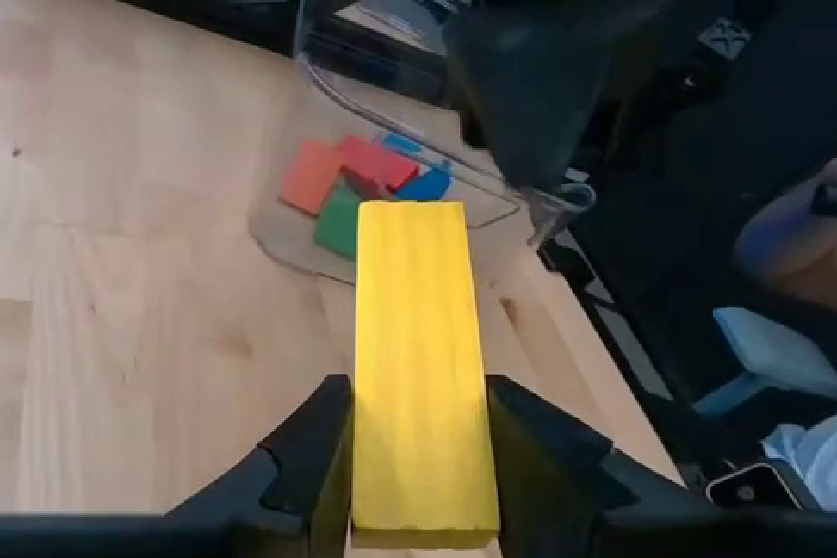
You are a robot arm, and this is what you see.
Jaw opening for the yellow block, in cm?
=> approximately 2 centimetres
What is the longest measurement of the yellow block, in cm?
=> approximately 7 centimetres
